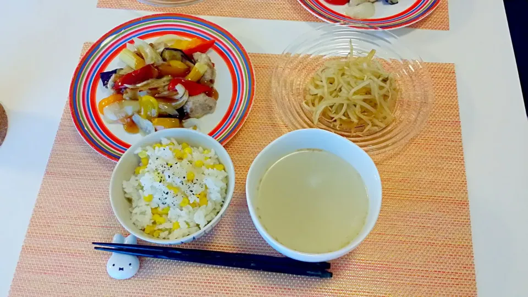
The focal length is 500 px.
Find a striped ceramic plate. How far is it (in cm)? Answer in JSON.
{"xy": [150, 30], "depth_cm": 57.1}
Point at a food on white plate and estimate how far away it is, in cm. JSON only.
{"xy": [160, 84], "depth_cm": 51.9}
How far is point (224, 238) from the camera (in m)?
0.488
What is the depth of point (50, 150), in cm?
53.2
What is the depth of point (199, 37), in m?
0.566
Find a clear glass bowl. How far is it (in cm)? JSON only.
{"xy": [362, 44], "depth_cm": 57.0}
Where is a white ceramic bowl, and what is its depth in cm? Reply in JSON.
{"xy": [328, 146], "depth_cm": 46.0}
